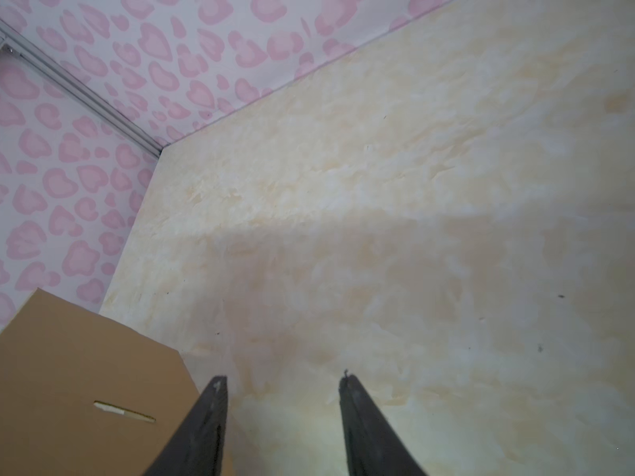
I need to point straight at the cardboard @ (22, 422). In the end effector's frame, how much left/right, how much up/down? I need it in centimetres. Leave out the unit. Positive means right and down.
(-14.5, 6.4)
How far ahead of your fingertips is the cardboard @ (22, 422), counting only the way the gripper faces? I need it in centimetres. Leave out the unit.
2.6
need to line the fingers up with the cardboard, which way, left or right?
left
